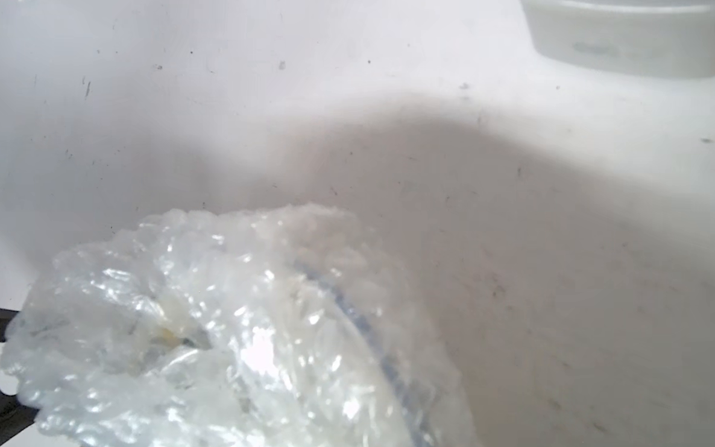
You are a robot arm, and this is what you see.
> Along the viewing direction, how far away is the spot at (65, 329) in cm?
12.3
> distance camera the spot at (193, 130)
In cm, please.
21.9
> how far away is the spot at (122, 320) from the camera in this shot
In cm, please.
11.9
